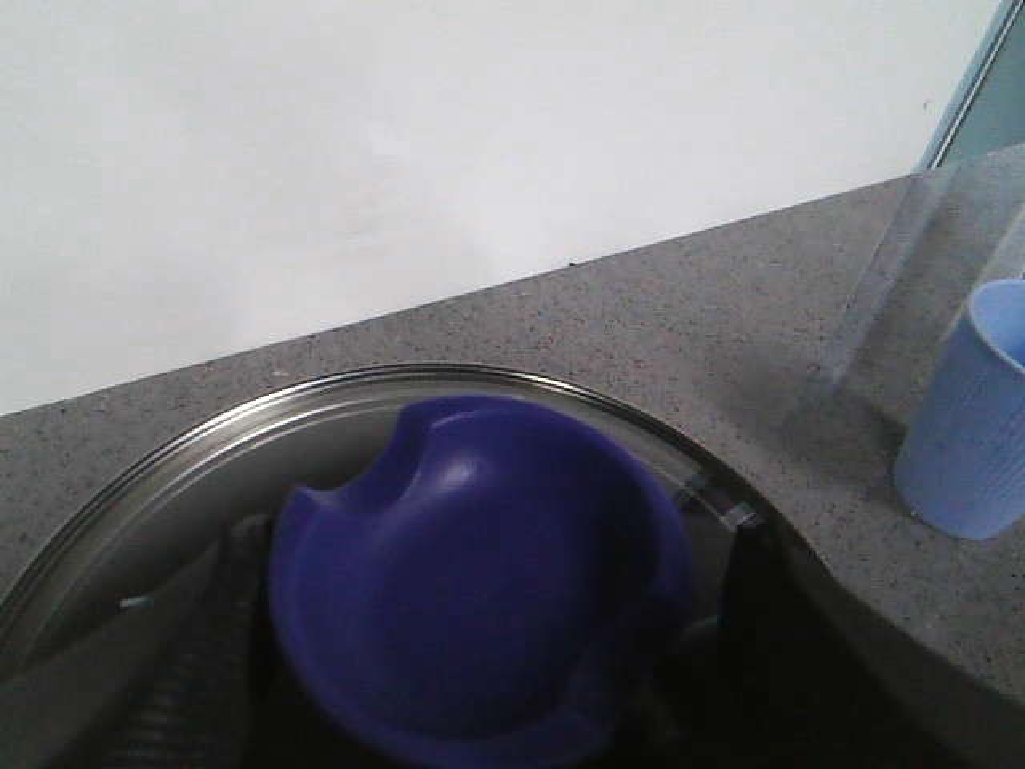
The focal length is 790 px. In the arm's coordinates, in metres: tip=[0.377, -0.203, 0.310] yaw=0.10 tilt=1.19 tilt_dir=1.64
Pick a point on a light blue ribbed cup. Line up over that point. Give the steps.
Light blue ribbed cup: at (958, 471)
Going straight down, the gripper lands at: (506, 596)
Offset right in the image ~ 0.219 m
Offset up in the image ~ 0.166 m
Image right, in the arm's axes = (cos(yaw), sin(yaw)) = (cos(0.10), sin(0.10)) = (0.995, 0.100)
Image up, in the arm's axes = (-sin(yaw), cos(yaw)) = (-0.100, 0.995)
Move = offset right * image right + offset up * image up = 0.219 * (0.995, 0.100) + 0.166 * (-0.100, 0.995) = (0.201, 0.187) m
Goal = tip + move = (0.377, -0.203) + (0.201, 0.187) = (0.578, -0.016) m
Distance to move = sqrt(0.201**2 + 0.187**2) = 0.275 m
Lined up before the move (within 0.02 m)? 0.275 >= 0.02, so no
